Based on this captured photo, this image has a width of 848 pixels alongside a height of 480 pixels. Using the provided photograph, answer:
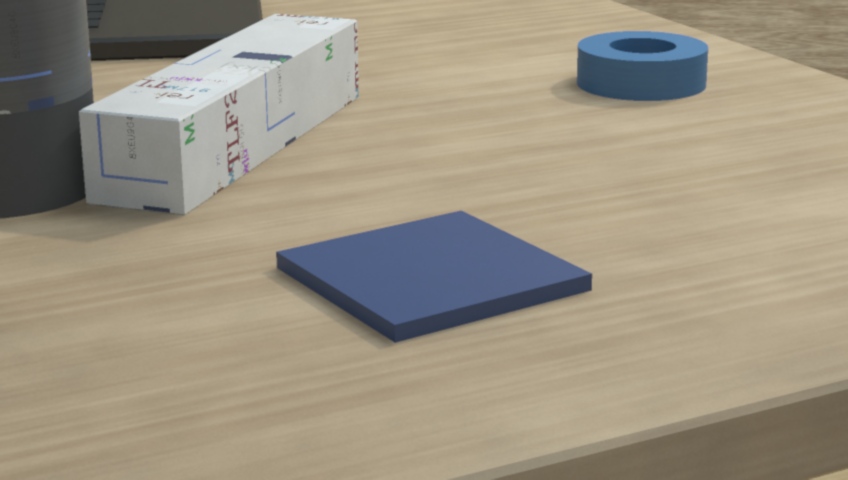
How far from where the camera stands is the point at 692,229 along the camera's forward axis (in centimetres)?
59.3

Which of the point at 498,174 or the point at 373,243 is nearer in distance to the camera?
the point at 373,243

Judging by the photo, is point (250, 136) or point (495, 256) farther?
point (250, 136)

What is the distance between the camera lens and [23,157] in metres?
0.606

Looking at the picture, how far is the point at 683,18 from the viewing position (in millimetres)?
2860

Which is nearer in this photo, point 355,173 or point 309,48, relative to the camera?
point 355,173

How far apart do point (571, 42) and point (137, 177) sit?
32.8 centimetres

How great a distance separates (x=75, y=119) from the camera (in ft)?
2.030

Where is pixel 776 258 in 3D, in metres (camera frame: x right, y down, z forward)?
(0.122, 0.006, 0.565)

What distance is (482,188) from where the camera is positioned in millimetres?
639

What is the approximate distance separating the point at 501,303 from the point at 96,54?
0.388 m

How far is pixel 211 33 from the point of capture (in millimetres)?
842

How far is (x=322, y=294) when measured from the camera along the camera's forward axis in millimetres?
534

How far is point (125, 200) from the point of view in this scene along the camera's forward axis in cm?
61.7

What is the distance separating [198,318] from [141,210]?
111mm

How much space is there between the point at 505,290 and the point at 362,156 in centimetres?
17.3

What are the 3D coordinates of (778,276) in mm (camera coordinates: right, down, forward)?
(119, 12, 549)

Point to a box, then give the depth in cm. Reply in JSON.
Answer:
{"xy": [217, 113], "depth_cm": 62.7}

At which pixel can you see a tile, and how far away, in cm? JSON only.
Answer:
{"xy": [432, 274], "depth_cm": 53.6}
